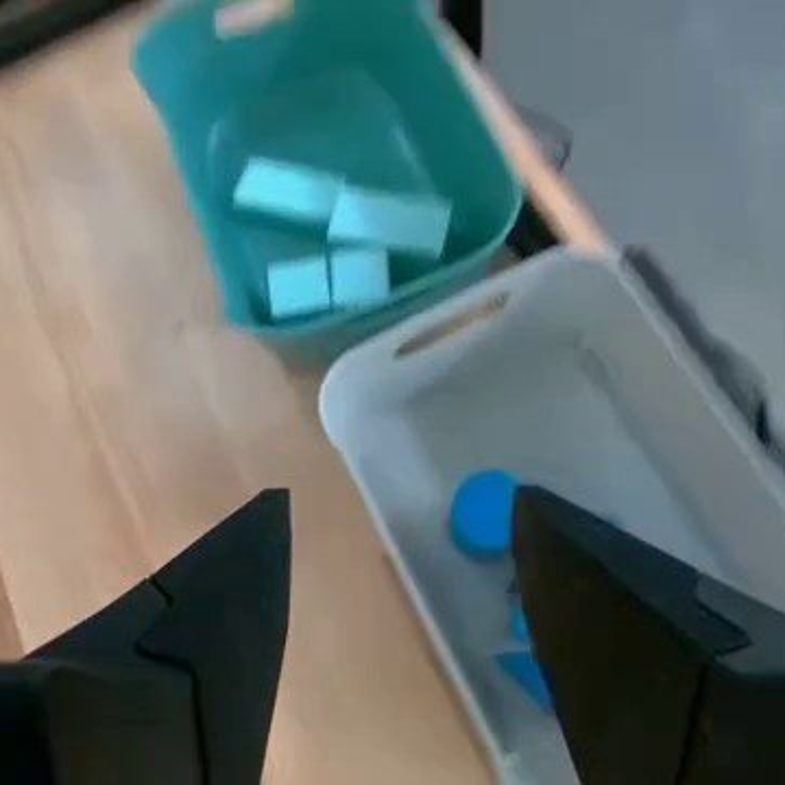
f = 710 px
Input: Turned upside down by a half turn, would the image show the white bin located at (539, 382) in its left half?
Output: yes
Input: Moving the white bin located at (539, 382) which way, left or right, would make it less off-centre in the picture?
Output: left
